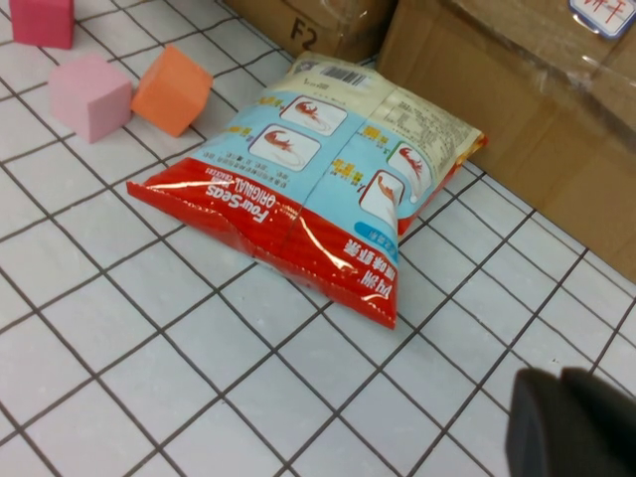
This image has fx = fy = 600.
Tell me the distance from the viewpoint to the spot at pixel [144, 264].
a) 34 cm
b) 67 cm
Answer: a) 34 cm
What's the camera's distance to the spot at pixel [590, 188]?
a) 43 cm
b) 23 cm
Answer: a) 43 cm
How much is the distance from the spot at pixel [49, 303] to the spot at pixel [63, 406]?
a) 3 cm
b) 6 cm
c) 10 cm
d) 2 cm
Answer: b) 6 cm
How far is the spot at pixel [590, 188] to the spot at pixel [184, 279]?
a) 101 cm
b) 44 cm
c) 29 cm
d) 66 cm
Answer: c) 29 cm
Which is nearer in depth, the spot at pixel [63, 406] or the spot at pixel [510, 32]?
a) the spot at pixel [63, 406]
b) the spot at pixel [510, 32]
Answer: a) the spot at pixel [63, 406]
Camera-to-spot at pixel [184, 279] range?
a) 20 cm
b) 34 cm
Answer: b) 34 cm
